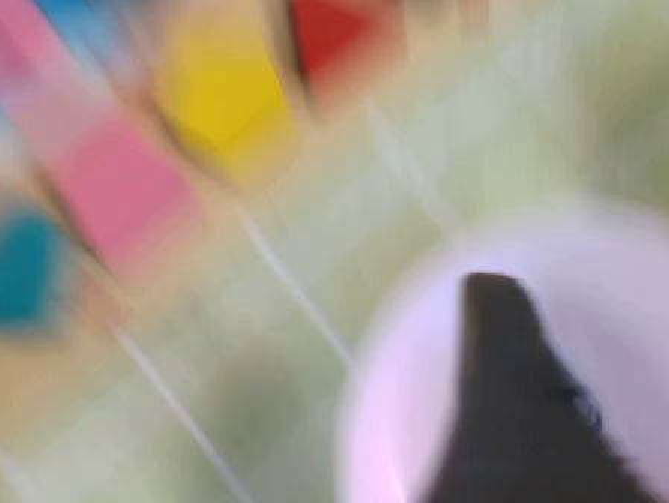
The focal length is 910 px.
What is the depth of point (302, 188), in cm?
26.8
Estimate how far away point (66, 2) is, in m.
0.26
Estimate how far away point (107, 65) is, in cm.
26.2
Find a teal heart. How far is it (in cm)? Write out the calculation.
Position in the image: (2, 284)
Edge pixels: (4, 213), (4, 328)
Size in pixels = 328 − 213 = 115 px
Actual size ≈ 3.2 cm
Depth = focal length × actual size ÷ size in pixels = 910 × 3.2 ÷ 115 = 25.3 cm
